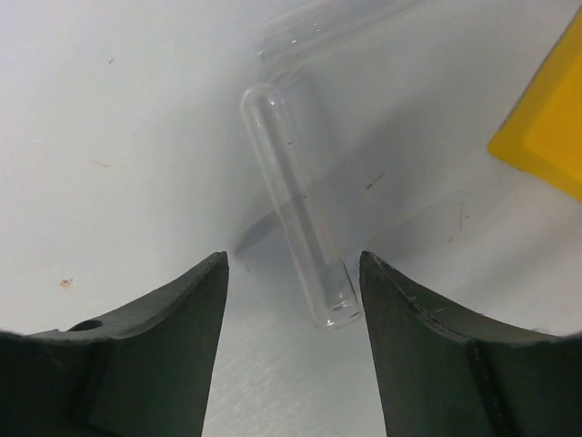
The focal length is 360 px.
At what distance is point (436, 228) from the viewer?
0.149m

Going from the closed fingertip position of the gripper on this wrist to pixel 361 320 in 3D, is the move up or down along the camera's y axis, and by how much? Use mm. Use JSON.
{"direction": "down", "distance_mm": 26}

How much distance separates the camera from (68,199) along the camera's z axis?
0.163 m

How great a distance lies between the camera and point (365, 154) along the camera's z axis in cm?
14.9

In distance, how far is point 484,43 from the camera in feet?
0.463

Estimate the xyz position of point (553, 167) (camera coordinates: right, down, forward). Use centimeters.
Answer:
(9.6, -2.0, 13.1)

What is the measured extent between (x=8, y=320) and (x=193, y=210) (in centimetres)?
10.8

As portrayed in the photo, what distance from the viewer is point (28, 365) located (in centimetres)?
4.3

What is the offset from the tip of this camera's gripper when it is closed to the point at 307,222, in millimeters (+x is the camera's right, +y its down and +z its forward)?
(7, -16, 4)

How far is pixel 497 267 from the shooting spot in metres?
0.147

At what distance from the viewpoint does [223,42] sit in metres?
0.151

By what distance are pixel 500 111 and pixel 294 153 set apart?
86mm

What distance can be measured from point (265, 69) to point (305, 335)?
116 mm

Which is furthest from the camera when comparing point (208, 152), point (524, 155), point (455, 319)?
point (208, 152)

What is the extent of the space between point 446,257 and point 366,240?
34 mm

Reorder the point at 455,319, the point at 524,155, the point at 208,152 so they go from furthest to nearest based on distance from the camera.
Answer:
the point at 208,152 > the point at 524,155 > the point at 455,319

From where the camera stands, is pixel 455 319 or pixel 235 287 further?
pixel 235 287

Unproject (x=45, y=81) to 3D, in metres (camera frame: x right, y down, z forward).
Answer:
(-0.113, -0.063, 0.159)

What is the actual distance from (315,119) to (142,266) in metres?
0.101

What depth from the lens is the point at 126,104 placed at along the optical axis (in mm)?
157

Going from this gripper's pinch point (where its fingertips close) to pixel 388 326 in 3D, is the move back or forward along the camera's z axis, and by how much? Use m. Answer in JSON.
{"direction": "back", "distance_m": 0.049}

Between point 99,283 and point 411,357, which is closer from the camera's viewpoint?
point 411,357

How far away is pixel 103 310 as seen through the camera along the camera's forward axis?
0.166 meters

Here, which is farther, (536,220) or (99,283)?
(99,283)

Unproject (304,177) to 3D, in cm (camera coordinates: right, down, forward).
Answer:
(0.4, -1.8, 15.2)

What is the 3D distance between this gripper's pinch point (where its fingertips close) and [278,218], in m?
0.019

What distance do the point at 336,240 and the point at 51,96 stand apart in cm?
14.4
